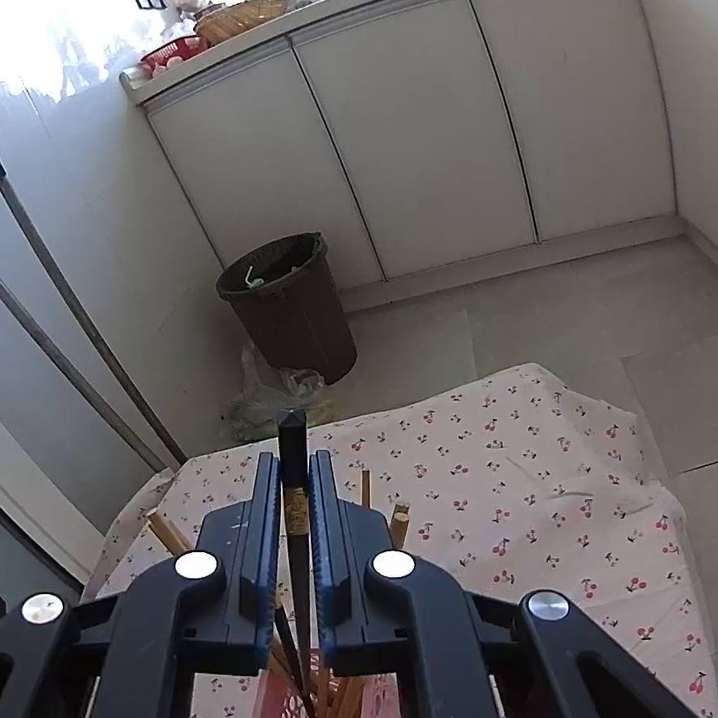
need width of the bin at (279, 289) 21.4 cm
In this picture, how far from the camera is the bin at (279, 289)? 97.6 cm
